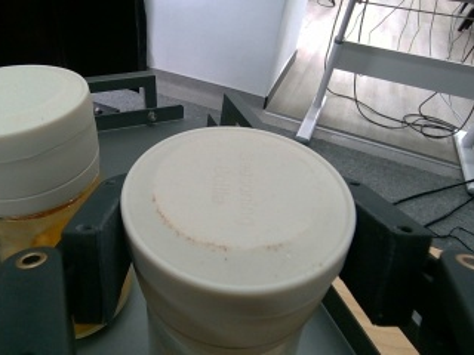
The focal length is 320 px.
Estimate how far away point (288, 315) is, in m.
0.07
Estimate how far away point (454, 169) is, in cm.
160.8
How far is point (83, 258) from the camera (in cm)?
6.9
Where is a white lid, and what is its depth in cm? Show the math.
Position in the image: (237, 206)
Edges: (122, 207), (353, 207)
Size in the image = 353 - 122 = 231 px
Actual size ≈ 5.4 cm
Distance from the camera = focal length * actual size / size in the image = 320 * 5.4 / 231 = 7.5 cm
